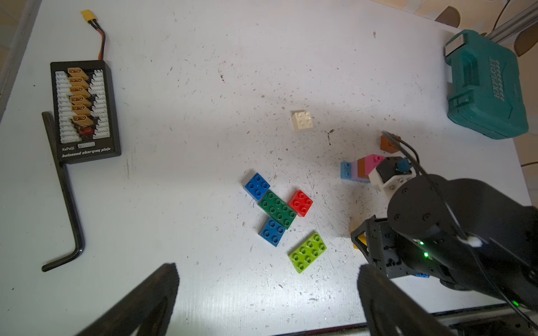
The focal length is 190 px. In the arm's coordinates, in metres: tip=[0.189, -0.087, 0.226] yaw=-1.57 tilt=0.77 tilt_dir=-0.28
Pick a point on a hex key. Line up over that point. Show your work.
Hex key: at (49, 123)
Where the gripper would land: (232, 237)
Offset right in the picture ≈ -0.268 m
Offset up in the picture ≈ 0.153 m
Picture right, in the arm's axes = (cos(yaw), sin(yaw)) = (cos(-1.57), sin(-1.57)) = (0.001, -1.000)
Picture up, in the arm's axes = (-sin(yaw), cos(yaw)) = (1.000, 0.001)
Move = offset right × picture right + offset up × picture up = -0.268 × (0.001, -1.000) + 0.153 × (1.000, 0.001) = (0.153, 0.268) m
New position = tip + move = (0.189, -0.087) + (0.153, 0.268) = (0.342, 0.181) m
Distance to move = √(0.153² + 0.268²) = 0.309 m
Lined up before the move (within 0.02 m)? 0.309 ≥ 0.02, so no
